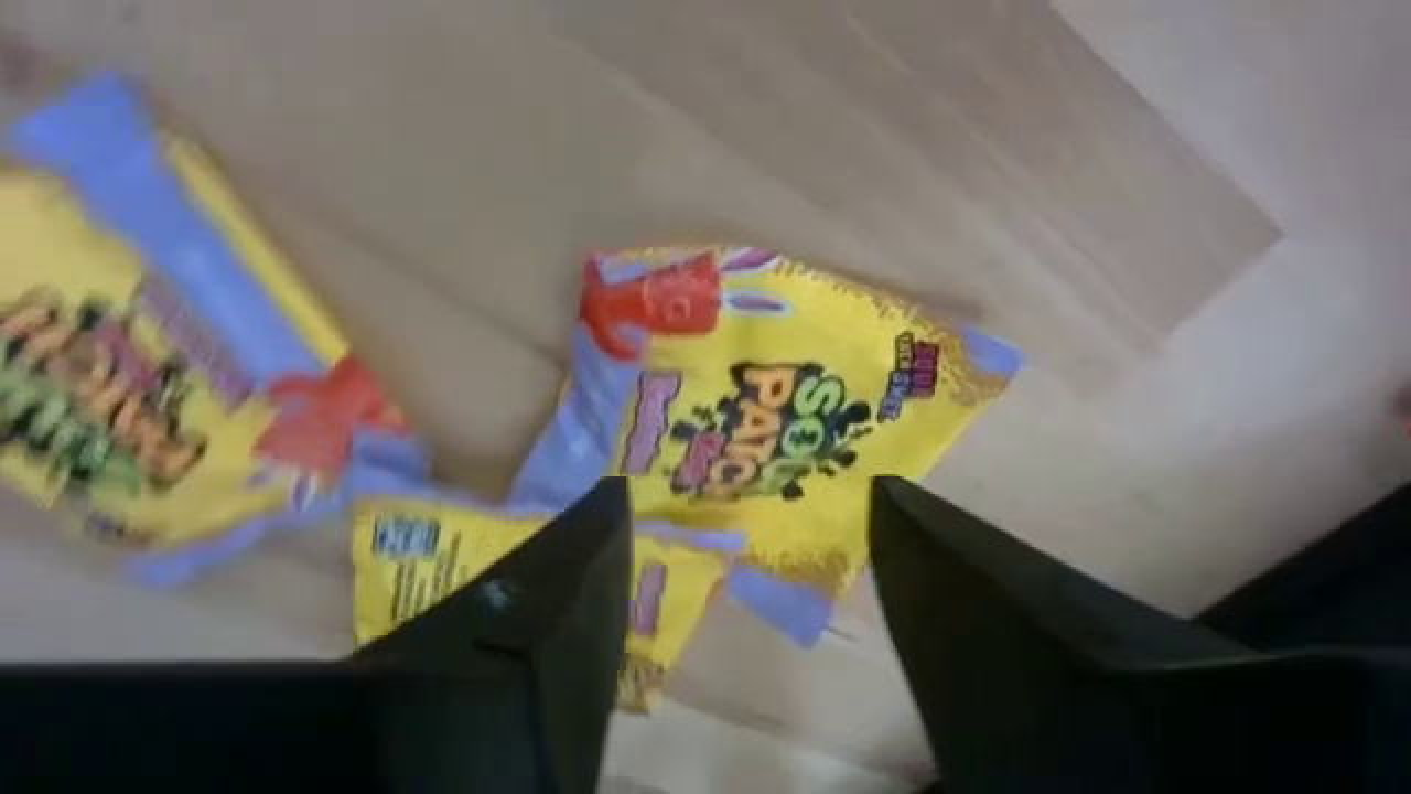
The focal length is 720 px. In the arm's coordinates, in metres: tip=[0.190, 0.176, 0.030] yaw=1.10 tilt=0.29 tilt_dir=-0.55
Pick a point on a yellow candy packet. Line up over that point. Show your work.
Yellow candy packet: pixel (772, 384)
Where the gripper would land: (765, 389)
Offset right in the image ~ 0.001 m
Offset up in the image ~ 0.000 m
Image right, in the arm's axes = (cos(yaw), sin(yaw)) = (cos(1.10), sin(1.10)) = (0.454, 0.891)
Image up, in the arm's axes = (-sin(yaw), cos(yaw)) = (-0.891, 0.454)
Move = offset right * image right + offset up * image up = 0.001 * (0.454, 0.891) + 0.000 * (-0.891, 0.454) = (0.000, 0.001) m
New position = tip + move = (0.190, 0.176) + (0.000, 0.001) = (0.190, 0.177) m
Length of the move = sqrt(0.000**2 + 0.001**2) = 0.001 m
Lined up before moving (within 0.02 m)? 0.001 < 0.02, so yes
